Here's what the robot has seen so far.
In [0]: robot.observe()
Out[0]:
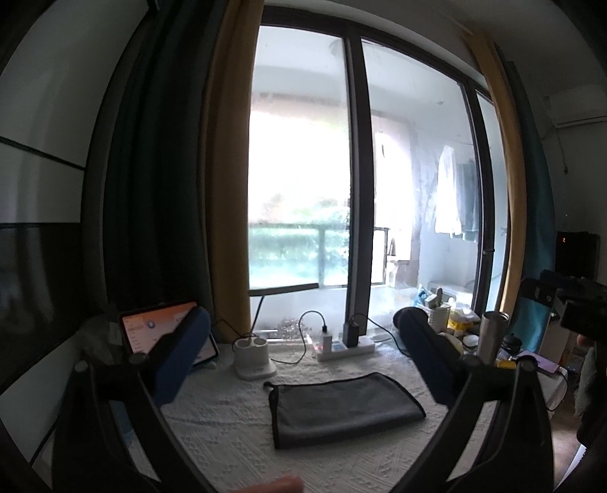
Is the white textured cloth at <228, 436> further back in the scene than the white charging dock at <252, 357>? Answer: No
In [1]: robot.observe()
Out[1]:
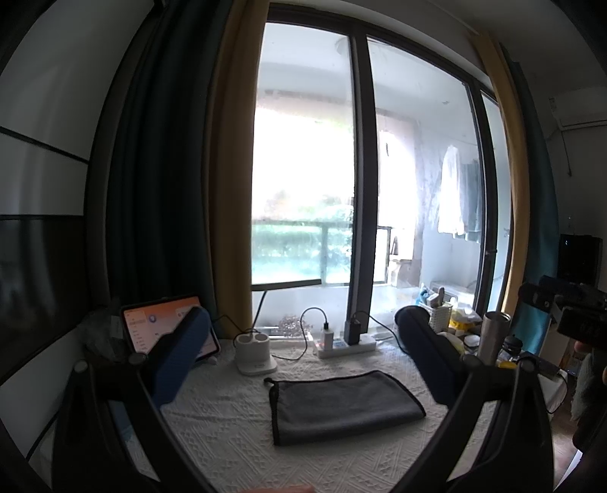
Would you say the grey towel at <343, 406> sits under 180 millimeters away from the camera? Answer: No
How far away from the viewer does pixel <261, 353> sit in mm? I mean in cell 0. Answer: About 556 millimeters
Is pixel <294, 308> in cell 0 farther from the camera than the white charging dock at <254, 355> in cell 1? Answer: Yes
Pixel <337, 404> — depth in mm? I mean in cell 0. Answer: About 405 millimeters
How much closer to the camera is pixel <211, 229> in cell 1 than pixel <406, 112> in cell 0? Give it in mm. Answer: 270 millimeters
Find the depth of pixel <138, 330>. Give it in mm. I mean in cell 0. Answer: About 409 millimeters
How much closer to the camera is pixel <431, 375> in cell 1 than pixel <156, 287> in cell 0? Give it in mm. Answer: 483 millimeters
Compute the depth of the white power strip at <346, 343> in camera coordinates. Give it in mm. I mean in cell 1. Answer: About 649 millimeters
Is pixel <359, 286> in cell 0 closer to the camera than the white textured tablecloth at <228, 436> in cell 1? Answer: No
